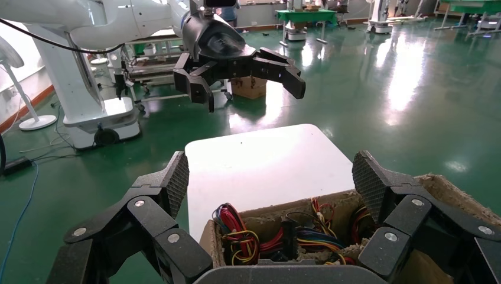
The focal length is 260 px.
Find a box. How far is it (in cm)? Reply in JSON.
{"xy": [247, 86], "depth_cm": 296.8}
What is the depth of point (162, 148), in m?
2.339
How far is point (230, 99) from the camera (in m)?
3.174
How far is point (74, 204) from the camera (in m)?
1.756
